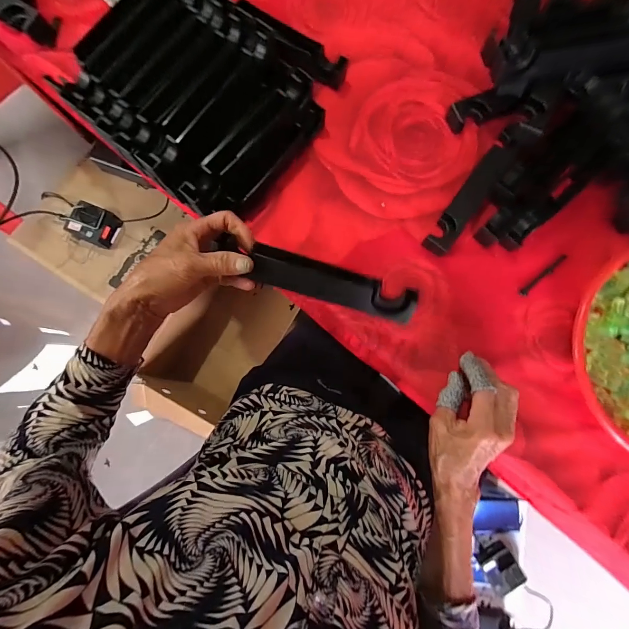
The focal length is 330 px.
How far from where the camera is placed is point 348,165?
0.429 meters

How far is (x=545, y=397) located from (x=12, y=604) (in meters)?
0.470

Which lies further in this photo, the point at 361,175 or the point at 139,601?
the point at 361,175

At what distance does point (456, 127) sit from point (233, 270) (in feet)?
1.166

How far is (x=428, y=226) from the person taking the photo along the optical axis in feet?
1.347

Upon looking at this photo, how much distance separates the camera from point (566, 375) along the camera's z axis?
0.375m

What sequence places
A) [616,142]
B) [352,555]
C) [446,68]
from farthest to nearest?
[446,68], [616,142], [352,555]

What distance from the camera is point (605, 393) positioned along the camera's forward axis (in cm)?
38.4

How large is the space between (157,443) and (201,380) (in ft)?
0.722

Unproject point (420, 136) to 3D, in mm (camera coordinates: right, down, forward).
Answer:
(139, -232, 433)

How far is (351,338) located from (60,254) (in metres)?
0.676

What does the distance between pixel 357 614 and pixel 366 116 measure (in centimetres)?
52.7

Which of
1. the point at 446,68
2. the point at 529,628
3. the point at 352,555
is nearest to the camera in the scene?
the point at 352,555

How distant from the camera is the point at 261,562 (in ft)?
0.790

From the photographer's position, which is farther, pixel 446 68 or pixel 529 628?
pixel 529 628

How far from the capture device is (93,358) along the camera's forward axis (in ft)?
1.031

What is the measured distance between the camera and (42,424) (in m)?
0.310

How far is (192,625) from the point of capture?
0.183 metres

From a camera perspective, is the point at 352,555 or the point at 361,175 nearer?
the point at 352,555

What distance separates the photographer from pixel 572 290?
0.381 m

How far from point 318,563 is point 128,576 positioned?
0.133 meters

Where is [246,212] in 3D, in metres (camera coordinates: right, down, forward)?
(-0.083, -0.125, 0.408)

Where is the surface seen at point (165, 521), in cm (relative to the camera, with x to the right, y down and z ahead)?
(-11.1, 15.3, 24.6)
